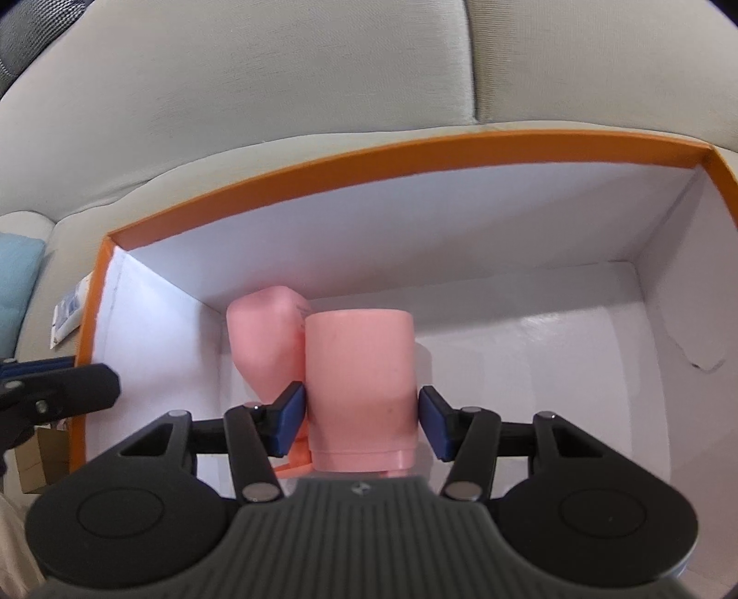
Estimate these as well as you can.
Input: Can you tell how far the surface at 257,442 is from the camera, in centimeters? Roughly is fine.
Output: 8
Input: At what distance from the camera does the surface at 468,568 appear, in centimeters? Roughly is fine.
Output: 4
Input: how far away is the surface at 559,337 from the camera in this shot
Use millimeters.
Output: 181
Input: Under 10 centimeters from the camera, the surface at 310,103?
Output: No
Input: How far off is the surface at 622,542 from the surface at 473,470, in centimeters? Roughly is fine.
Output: 4
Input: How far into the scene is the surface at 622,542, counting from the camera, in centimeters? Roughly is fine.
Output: 4
